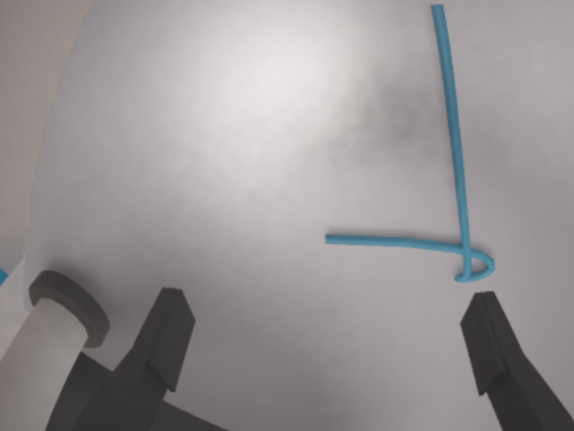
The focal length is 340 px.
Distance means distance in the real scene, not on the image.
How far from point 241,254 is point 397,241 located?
8.9 cm

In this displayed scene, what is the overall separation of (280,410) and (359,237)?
0.254 metres

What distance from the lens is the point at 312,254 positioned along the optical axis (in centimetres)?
18.7

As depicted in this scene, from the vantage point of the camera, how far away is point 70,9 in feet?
2.345

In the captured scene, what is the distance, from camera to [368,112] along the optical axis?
0.137 m

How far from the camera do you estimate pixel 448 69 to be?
115 millimetres

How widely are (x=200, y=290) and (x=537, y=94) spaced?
0.228m

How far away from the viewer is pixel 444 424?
0.996 ft

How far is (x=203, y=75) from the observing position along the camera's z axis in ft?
0.460

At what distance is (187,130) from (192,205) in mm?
44

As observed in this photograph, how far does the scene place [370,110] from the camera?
0.136 m

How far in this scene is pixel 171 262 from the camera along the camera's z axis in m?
0.212

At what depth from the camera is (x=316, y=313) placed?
0.216m

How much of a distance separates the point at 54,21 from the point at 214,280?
41.79 inches

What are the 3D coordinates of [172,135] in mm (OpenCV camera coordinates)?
(-58, -40, 160)

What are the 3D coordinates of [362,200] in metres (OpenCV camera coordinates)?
(0.037, -0.008, 0.162)

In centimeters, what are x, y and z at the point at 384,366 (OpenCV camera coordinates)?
(7.6, 12.1, 24.2)
